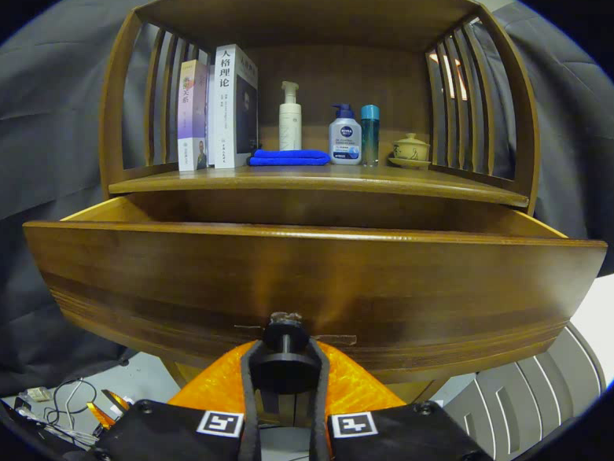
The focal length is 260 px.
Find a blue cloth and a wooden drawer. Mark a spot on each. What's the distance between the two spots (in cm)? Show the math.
Blue cloth: at (291, 156), depth: about 40.9 cm
Wooden drawer: at (434, 282), depth: about 13.1 cm
Gap across the image: about 21.2 cm
Depth gap = 40.9 - 13.1 = 27.8 cm
Total distance = sqrt(gap across the image^2 + depth gap^2) = sqrt(21.2^2 + 27.8^2) = 35.0 cm
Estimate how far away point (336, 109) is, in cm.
49.8
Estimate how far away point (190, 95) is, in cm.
33.5
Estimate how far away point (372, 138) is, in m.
0.432
